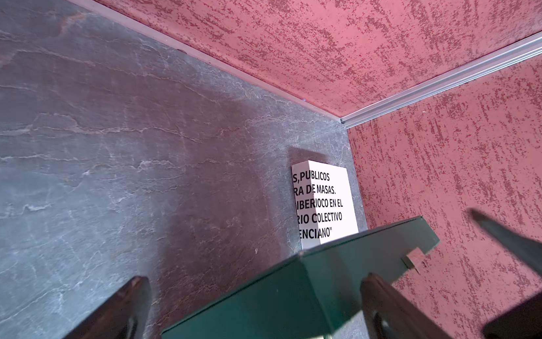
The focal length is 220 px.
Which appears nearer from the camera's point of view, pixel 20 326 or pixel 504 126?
pixel 20 326

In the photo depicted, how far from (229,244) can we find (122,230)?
134 millimetres

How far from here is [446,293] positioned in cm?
60.6

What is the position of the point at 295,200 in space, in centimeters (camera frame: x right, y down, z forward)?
(4.5, 5.5, 43.7)

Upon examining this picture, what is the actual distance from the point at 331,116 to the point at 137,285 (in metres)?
0.677

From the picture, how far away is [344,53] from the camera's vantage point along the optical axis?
17.51 inches

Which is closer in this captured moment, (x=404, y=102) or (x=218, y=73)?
(x=218, y=73)

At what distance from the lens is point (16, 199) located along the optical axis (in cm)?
16.1

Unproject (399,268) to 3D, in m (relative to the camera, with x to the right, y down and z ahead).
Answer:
(0.081, 0.058, 0.149)

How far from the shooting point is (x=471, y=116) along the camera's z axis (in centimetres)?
58.5

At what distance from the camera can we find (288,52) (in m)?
0.411

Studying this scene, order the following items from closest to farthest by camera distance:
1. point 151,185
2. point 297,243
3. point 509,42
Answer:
point 151,185
point 297,243
point 509,42

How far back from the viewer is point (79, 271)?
183 millimetres

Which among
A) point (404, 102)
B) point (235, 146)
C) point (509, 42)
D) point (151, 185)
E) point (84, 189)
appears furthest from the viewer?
point (404, 102)

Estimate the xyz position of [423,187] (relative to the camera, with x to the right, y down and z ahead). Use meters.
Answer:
(0.415, 0.045, 0.644)

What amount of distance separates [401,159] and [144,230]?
0.692 meters

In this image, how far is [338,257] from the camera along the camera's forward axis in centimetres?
11.4

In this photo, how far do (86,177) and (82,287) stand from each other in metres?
0.091

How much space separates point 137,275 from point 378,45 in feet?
1.717

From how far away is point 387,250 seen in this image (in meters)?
0.153

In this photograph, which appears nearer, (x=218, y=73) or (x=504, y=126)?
(x=218, y=73)

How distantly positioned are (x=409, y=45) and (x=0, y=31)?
1.961 ft

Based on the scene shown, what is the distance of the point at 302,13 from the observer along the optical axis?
1.090ft
